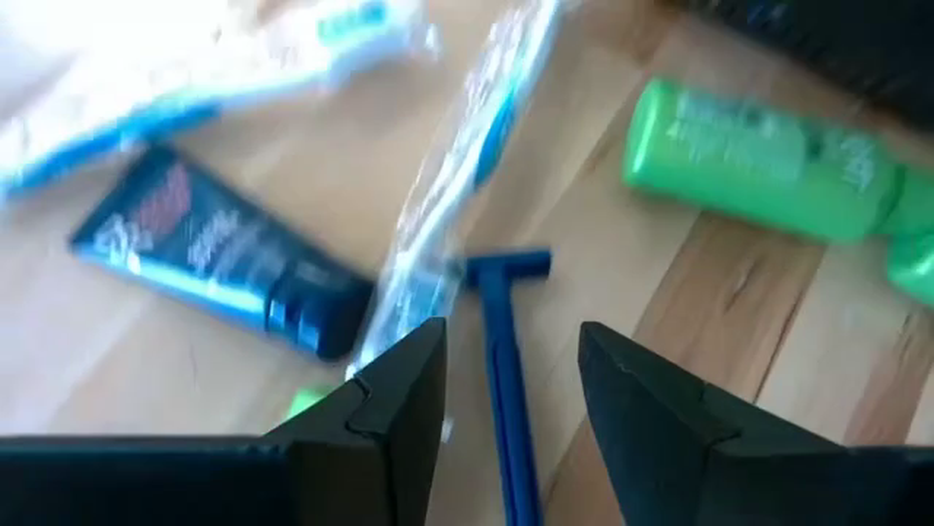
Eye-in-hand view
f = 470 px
As the camera sees it, on which side, left or right, is the small green plastic bottle at pixel (759,146) free to be touched without a sideways swipe also catching the dark blue squeeze tube?
Right
If a curtain were drawn across the photo starting from the right edge, would the dark blue squeeze tube be hidden before the centre is?
No
Could the gripper sweep through the whole left half of the photo and hit the small green plastic bottle at pixel (759,146)?
No
